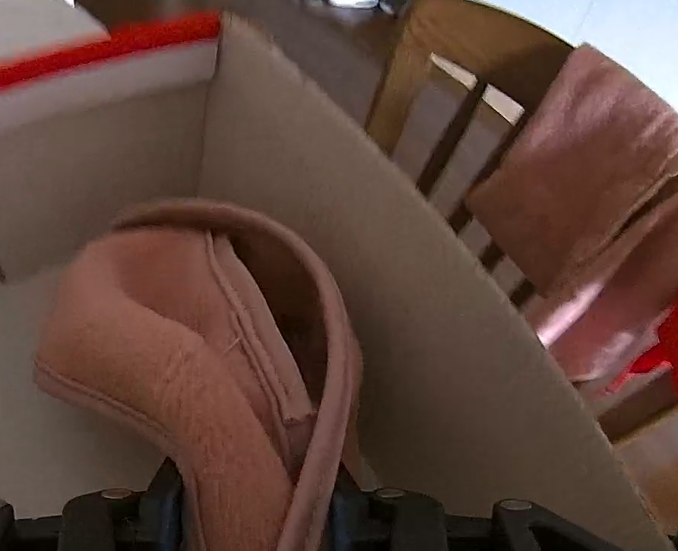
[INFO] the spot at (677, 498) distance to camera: 43.1 inches
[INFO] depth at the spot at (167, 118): 7.4 inches
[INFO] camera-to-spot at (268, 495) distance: 4.1 inches
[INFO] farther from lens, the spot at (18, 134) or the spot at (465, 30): The spot at (465, 30)
